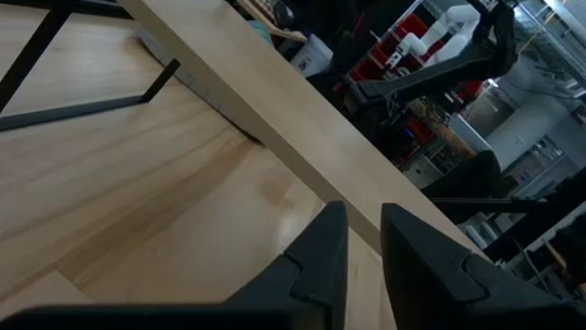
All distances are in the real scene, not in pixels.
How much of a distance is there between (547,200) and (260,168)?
0.520 m

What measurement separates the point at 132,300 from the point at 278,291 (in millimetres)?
259

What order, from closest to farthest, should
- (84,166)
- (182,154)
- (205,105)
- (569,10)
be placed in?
(84,166) < (182,154) < (205,105) < (569,10)

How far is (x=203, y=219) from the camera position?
0.402 metres

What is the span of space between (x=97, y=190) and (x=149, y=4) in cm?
15.3

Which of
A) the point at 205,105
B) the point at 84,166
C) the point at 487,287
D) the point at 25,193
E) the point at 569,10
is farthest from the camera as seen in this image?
the point at 569,10

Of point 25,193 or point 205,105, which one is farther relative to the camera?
point 205,105

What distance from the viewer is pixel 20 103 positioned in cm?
34.6

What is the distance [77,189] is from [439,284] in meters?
0.319

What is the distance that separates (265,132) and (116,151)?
0.188m

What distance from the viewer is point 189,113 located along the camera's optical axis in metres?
0.543

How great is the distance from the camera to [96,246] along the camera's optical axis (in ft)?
0.975

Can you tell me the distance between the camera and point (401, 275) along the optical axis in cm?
8.3

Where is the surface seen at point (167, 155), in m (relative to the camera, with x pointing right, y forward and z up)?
(-0.130, 0.440, 0.010)

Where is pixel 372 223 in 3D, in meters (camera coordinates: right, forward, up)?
(0.052, 0.261, -0.038)

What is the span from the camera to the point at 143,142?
0.427 m

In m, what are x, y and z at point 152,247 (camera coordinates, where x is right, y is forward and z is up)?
(-0.110, 0.333, -0.065)

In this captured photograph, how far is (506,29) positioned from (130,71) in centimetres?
63.6

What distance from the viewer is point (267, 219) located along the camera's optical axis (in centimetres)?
48.7

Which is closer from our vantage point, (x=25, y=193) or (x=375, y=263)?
(x=25, y=193)

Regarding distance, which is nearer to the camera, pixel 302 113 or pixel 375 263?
pixel 302 113

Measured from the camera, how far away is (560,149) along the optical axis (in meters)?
3.378

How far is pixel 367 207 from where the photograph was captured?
0.281 meters
